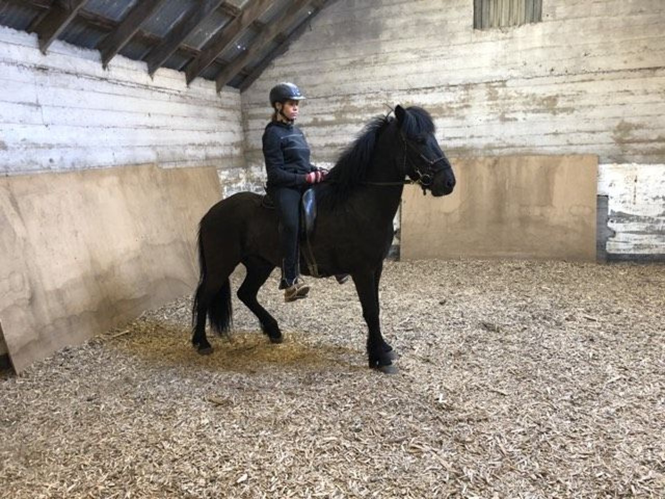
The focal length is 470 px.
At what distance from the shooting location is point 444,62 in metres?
6.26

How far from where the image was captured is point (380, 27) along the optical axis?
641 centimetres

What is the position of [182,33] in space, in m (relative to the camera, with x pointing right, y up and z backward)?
(-1.61, 2.31, -5.00)

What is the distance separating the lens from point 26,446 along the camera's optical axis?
8.04ft

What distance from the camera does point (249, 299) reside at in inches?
148

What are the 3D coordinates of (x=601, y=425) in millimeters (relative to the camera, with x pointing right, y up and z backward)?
(1393, -913, -2422)

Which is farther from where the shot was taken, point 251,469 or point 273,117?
point 273,117

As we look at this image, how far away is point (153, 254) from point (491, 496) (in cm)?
394

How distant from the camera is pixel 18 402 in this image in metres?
2.92

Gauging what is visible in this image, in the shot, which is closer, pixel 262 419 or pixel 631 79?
pixel 262 419

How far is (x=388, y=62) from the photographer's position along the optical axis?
6469mm

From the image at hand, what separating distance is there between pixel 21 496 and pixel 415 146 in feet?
8.75

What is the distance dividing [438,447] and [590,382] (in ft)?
4.10

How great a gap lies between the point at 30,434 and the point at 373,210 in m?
2.37

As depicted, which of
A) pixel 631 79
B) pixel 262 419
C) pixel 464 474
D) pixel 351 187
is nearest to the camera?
pixel 464 474

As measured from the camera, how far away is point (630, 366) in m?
3.09

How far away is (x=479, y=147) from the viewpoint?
6.35m

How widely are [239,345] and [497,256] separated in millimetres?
3915

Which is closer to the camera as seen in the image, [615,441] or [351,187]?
[615,441]

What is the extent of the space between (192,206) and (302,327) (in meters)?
2.41

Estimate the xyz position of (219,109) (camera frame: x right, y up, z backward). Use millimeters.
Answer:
(-1626, 2003, -6695)

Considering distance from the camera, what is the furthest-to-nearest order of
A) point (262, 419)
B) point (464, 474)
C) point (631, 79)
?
1. point (631, 79)
2. point (262, 419)
3. point (464, 474)

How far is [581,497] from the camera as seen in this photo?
193 cm
